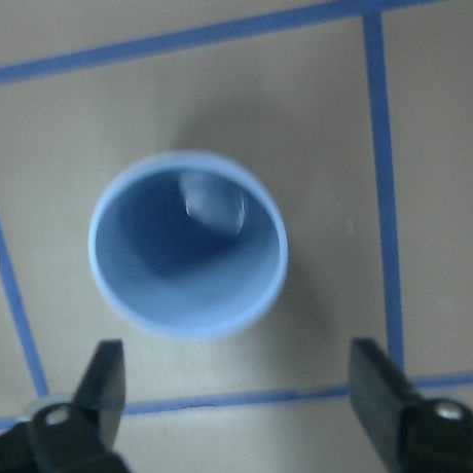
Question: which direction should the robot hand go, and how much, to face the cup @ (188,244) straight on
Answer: 2.2 centimetres left; 1.5 centimetres up

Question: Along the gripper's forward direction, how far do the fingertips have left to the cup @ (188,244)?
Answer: around 12.1 centimetres

